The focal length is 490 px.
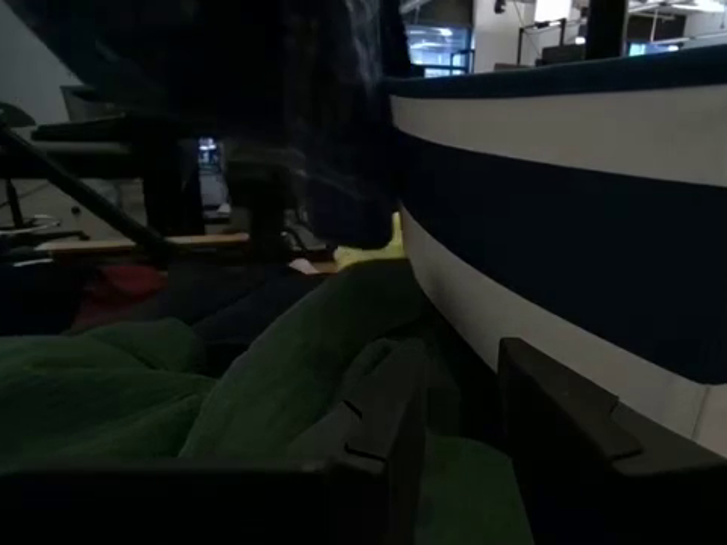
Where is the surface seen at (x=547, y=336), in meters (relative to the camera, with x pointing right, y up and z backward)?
(0.083, -0.029, -0.213)

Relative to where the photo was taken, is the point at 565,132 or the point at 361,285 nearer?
the point at 565,132

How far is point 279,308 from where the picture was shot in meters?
0.351

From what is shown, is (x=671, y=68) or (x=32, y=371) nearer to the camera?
(x=671, y=68)

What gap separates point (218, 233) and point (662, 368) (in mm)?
770

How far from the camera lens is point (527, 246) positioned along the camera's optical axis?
206 mm

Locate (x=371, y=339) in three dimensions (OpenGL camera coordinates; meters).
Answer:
(0.005, -0.036, -0.260)

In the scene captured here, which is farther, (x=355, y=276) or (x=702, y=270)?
(x=355, y=276)

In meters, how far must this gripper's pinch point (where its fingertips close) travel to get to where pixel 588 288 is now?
0.098

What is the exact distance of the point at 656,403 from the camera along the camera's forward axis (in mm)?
166

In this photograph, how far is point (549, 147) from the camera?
17.8cm

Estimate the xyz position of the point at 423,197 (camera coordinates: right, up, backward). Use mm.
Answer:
(37, 45, -293)

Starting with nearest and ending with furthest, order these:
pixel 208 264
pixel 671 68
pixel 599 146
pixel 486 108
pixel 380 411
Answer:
pixel 380 411, pixel 671 68, pixel 599 146, pixel 486 108, pixel 208 264

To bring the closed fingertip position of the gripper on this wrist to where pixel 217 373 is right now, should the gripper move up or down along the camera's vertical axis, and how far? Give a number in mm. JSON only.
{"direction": "down", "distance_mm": 40}

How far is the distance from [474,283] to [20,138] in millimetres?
634

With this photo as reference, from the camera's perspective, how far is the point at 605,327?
0.589 ft

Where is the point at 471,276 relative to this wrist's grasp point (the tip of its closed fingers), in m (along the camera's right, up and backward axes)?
(0.036, 0.017, -0.151)

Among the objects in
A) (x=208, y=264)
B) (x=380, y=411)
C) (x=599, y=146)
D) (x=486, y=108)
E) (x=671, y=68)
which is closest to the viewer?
(x=380, y=411)

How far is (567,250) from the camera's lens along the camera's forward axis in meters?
0.184

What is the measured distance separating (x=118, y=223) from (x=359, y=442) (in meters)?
0.707

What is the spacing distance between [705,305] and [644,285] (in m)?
0.020

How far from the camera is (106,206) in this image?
67.5cm

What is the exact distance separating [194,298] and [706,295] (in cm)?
32.6

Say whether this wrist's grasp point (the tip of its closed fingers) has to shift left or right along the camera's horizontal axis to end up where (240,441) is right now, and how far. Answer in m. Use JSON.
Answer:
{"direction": "left", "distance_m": 0.065}

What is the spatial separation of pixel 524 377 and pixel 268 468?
59 mm

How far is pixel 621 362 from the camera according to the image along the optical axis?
17.7 cm

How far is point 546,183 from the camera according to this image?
184 millimetres
